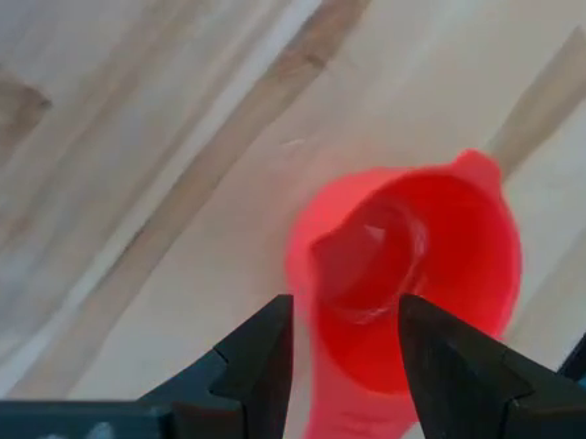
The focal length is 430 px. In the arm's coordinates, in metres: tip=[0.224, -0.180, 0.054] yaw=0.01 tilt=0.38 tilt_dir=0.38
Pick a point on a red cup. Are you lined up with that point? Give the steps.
Red cup: at (410, 269)
Spot straight below the gripper: (277, 254)
Offset right in the picture ~ 0.053 m
Offset up in the picture ~ -0.008 m
Picture right, in the arm's axes = (cos(yaw), sin(yaw)) = (cos(0.01), sin(0.01)) = (1.000, 0.010)
Picture up, in the arm's axes = (-sin(yaw), cos(yaw)) = (-0.010, 1.000)
Move = offset right * picture right + offset up * picture up = 0.053 * (1.000, 0.010) + (-0.008) * (-0.010, 1.000) = (0.053, -0.007) m
Target = tip + move = (0.224, -0.180) + (0.053, -0.007) = (0.277, -0.187) m
Length of the move = sqrt(0.053**2 + (-0.007)**2) = 0.053 m
Lined up (within 0.02 m)? 0.053 >= 0.02, so no
